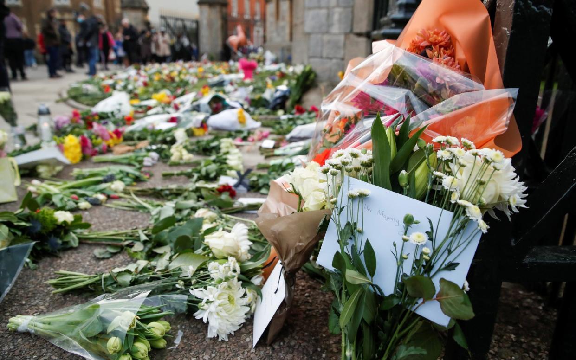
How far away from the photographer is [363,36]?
6.19m

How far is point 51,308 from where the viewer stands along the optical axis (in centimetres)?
184

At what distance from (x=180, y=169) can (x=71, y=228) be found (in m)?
1.65

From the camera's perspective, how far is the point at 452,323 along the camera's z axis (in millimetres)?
1104

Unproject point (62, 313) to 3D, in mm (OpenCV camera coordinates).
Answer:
(-843, 500, 1589)

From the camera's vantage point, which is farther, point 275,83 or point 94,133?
point 275,83

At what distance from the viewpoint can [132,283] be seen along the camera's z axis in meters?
1.84

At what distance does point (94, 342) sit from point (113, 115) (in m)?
5.42

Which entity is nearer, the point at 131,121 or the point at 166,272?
the point at 166,272

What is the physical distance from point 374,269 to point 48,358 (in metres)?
1.22

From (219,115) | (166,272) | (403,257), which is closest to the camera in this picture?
(403,257)

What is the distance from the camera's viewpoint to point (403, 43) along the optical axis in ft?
5.33

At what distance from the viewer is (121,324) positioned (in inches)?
55.8

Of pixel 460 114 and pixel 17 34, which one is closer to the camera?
pixel 460 114

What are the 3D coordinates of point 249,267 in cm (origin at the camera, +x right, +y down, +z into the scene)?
(-16, 37, 179)

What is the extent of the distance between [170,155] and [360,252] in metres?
3.52

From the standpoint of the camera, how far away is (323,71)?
703 centimetres

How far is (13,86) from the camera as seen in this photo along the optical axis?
11188mm

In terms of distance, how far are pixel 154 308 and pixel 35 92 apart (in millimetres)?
10523

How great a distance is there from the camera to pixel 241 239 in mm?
1830

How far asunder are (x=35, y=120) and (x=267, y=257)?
616 centimetres

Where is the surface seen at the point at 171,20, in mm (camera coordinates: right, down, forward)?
(-7362, -10104, 26812)

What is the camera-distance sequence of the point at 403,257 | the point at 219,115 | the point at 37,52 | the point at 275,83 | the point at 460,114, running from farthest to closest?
1. the point at 37,52
2. the point at 275,83
3. the point at 219,115
4. the point at 460,114
5. the point at 403,257
